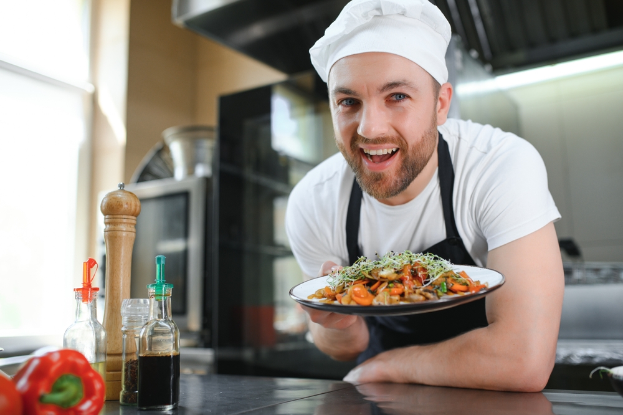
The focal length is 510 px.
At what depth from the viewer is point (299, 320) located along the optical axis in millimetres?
2303

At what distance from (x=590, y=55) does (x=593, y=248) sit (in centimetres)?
99

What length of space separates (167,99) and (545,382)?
357 centimetres

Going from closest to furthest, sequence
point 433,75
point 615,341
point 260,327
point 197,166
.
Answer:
point 433,75 < point 615,341 < point 260,327 < point 197,166

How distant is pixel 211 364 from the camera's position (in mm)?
2420

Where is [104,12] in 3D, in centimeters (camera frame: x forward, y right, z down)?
(388, -157, -148)

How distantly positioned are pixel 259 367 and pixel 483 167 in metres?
1.59

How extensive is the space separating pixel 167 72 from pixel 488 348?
3598 mm

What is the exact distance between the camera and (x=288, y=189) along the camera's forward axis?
2389 millimetres

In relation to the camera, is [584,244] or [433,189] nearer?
[433,189]

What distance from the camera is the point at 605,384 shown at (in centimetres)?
169

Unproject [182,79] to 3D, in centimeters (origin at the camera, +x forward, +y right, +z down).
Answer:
(419, -106, -105)

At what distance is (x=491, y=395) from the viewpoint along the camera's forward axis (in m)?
0.89

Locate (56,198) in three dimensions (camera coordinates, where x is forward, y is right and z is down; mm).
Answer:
(3518, -1752, -62)

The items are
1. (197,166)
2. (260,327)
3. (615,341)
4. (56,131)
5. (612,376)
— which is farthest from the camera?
(56,131)

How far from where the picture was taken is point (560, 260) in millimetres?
1081

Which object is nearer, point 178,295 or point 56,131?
point 178,295

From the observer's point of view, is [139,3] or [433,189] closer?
[433,189]

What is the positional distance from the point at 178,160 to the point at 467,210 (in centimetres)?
210

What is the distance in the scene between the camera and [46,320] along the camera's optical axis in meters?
3.41

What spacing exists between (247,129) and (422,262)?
174cm

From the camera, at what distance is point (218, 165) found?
8.30 ft

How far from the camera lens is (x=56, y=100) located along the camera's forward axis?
354 cm
